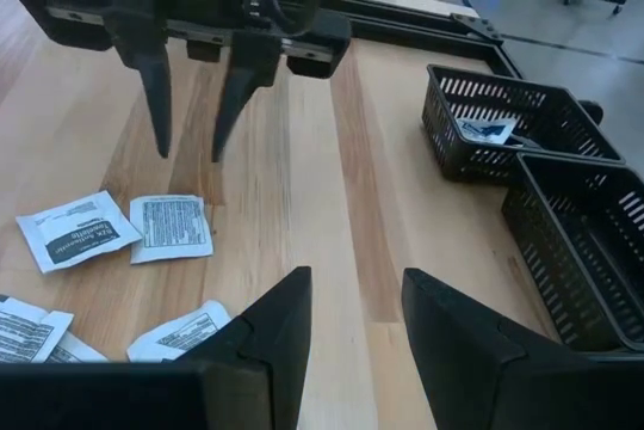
Q1. Figure out the three-component gripper-frame offset to the basket @ (x=468, y=94).
A1. Right by 13.5 cm, up by 3.5 cm and forward by 30.3 cm.

